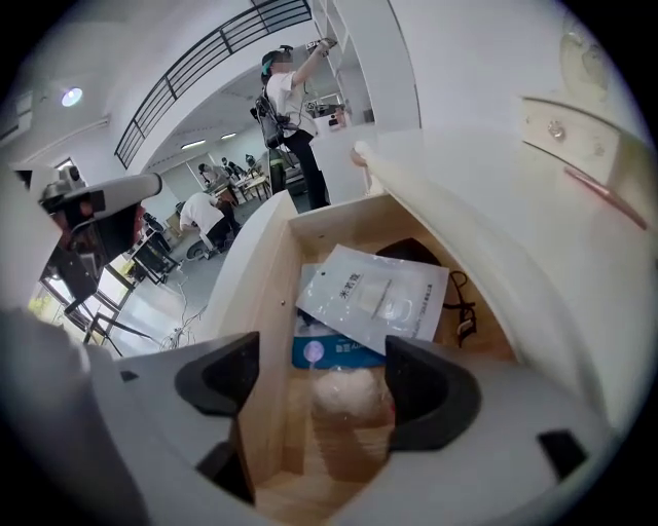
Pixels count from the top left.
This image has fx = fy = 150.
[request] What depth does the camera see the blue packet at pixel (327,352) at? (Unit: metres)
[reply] 0.155
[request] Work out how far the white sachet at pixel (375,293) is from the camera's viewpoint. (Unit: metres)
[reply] 0.168
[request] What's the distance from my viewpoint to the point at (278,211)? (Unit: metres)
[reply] 0.219
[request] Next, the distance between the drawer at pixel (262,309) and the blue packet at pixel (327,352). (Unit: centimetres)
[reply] 8.4
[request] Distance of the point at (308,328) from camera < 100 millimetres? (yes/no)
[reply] No.
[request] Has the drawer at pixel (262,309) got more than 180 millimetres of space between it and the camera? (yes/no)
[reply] No.
